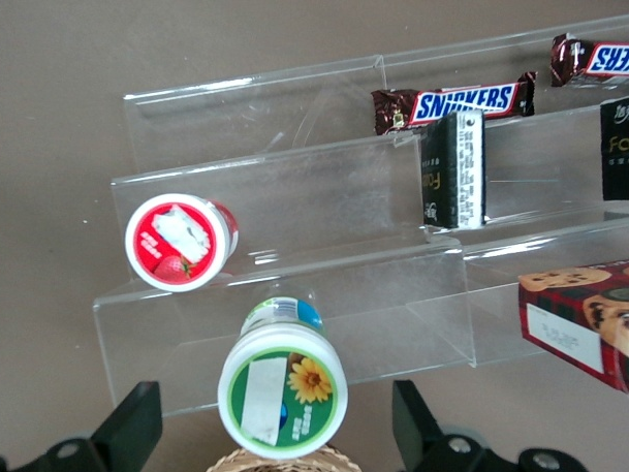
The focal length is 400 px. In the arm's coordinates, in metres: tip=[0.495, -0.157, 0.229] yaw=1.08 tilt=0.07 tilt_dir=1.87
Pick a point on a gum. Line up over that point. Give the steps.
Gum: at (282, 389)
Where the gripper would land: (278, 380)
Gap right in the image ≈ 0.001 m
Gap up in the image ≈ -0.004 m
Image right, in the arm's axes = (cos(yaw), sin(yaw)) = (cos(1.08), sin(1.08)) = (0.471, 0.882)
Image up, in the arm's axes = (-sin(yaw), cos(yaw)) = (-0.882, 0.471)
Move = gap right × image right + gap up × image up = 0.001 × (0.471, 0.882) + (-0.004) × (-0.882, 0.471) = (0.004, -0.001) m
New position = tip + move = (0.495, -0.157) + (0.004, -0.001) = (0.499, -0.158) m
Distance to move = √(0.004² + (-0.001)²) = 0.004 m
Lined up to begin with (within 0.02 m)? 0.004 < 0.02, so yes
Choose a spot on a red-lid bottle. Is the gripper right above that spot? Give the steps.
Red-lid bottle: at (180, 242)
Where the gripper would land: (278, 380)
Gap right in the image ≈ -0.052 m
Gap up in the image ≈ 0.054 m
Image right, in the arm's axes = (cos(yaw), sin(yaw)) = (cos(1.08), sin(1.08)) = (0.471, 0.882)
Image up, in the arm's axes = (-sin(yaw), cos(yaw)) = (-0.882, 0.471)
Move = gap right × image right + gap up × image up = -0.052 × (0.471, 0.882) + 0.054 × (-0.882, 0.471) = (-0.072, -0.020) m
New position = tip + move = (0.495, -0.157) + (-0.072, -0.020) = (0.423, -0.177) m
Distance to move = √((-0.072)² + (-0.020)²) = 0.075 m
Lined up (within 0.02 m)? 0.075 ≥ 0.02, so no
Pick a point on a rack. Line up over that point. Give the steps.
Rack: at (309, 269)
Where the gripper would land: (278, 380)
Gap right in the image ≈ 0.019 m
Gap up in the image ≈ 0.033 m
Image right, in the arm's axes = (cos(yaw), sin(yaw)) = (cos(1.08), sin(1.08)) = (0.471, 0.882)
Image up, in the arm's axes = (-sin(yaw), cos(yaw)) = (-0.882, 0.471)
Move = gap right × image right + gap up × image up = 0.019 × (0.471, 0.882) + 0.033 × (-0.882, 0.471) = (-0.020, 0.032) m
New position = tip + move = (0.495, -0.157) + (-0.020, 0.032) = (0.475, -0.125) m
Distance to move = √((-0.020)² + 0.032²) = 0.038 m
Lined up to begin with (within 0.02 m)? 0.038 ≥ 0.02, so no
